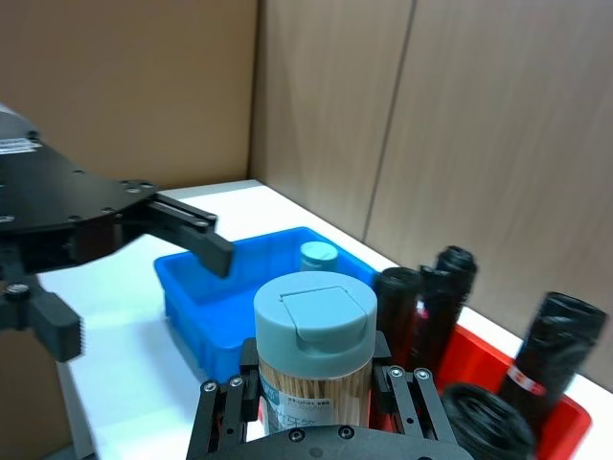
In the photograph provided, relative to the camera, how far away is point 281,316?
0.128 meters

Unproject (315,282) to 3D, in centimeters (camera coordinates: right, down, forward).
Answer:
(0.4, 2.0, 14.5)

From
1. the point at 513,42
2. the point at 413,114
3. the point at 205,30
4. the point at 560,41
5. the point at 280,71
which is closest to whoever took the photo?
the point at 560,41

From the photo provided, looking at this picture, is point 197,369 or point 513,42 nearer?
point 197,369

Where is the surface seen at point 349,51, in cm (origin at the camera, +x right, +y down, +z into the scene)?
(7.6, -30.7, 64.3)

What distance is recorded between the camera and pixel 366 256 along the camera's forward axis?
674mm

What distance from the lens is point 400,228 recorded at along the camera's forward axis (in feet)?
2.105

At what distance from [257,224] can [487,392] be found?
56.7 cm

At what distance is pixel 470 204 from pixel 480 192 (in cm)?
2.3

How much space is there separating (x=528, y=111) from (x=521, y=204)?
0.380 feet

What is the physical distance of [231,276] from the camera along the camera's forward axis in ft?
1.703

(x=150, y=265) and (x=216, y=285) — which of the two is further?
(x=150, y=265)

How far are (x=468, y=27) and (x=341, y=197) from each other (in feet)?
1.139

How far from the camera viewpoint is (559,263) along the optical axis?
46.5cm

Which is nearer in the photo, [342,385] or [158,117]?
[342,385]

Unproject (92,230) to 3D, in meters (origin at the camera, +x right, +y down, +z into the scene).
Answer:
(-0.096, 0.000, 0.170)

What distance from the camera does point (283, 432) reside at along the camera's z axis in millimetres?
113

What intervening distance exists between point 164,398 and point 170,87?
597 mm

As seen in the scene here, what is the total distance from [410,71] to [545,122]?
0.683 ft

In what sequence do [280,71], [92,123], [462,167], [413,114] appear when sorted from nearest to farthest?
[462,167] → [413,114] → [92,123] → [280,71]

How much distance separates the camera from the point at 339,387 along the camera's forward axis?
0.432 feet

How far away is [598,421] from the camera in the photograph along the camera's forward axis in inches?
16.15

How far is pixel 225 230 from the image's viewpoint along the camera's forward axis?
27.32 inches
